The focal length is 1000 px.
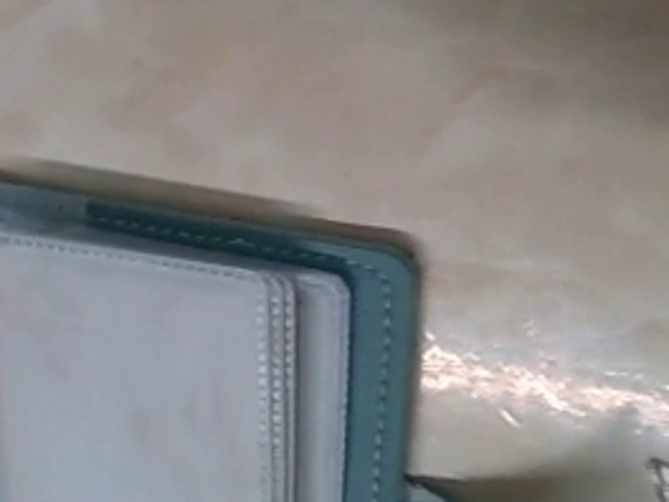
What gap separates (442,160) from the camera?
0.146m

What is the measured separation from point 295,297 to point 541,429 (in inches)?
1.69

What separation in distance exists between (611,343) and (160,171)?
76mm

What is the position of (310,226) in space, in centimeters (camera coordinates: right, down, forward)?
(-0.4, -0.4, 15.8)

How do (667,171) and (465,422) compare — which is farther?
(465,422)

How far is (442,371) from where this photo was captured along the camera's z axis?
6.24 inches

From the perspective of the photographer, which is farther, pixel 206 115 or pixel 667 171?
pixel 206 115

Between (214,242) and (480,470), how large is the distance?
0.056 meters

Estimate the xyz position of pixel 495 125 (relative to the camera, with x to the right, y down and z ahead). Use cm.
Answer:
(2.2, -1.8, 14.2)

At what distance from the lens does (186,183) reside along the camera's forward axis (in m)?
0.163

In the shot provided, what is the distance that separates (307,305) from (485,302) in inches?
1.05

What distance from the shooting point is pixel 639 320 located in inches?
5.69

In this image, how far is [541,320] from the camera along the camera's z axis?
0.491 feet

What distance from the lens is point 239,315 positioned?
15.5cm

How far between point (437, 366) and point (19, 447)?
0.079 metres

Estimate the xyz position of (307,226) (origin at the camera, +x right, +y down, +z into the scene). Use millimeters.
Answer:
(-4, -4, 158)

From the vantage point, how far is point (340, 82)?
5.80 inches

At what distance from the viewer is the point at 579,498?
15.8 cm

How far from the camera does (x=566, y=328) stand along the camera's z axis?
14.9 cm

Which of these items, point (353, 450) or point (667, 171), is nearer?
point (667, 171)
